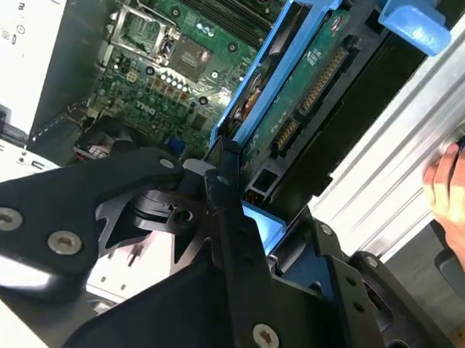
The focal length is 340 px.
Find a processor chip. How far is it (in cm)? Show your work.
Position in the image: (190, 58)
Opposite edges: (174, 50), (205, 68)
Apparent size = √((205 - 174)² + (68 - 50)²) = 36 px
Real size ≈ 4.2 cm
Depth = focal length × real size / apparent size = 340 × 4.2 / 36 = 39.7 cm
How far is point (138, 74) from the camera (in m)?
0.417
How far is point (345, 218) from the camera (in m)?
0.548
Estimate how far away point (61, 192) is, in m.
0.078
